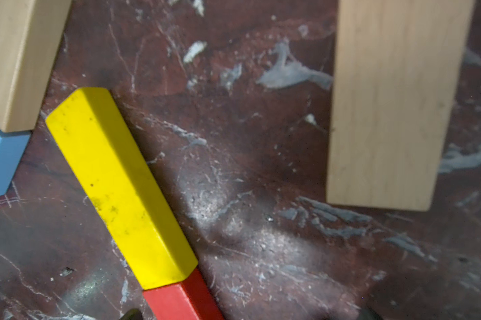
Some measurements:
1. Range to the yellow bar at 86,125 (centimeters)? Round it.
10 cm, roughly.
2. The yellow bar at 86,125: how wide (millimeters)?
roughly 32 mm
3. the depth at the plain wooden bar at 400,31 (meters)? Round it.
Approximately 0.06 m.
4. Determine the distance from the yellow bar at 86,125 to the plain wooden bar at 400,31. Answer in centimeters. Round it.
Close to 11 cm.
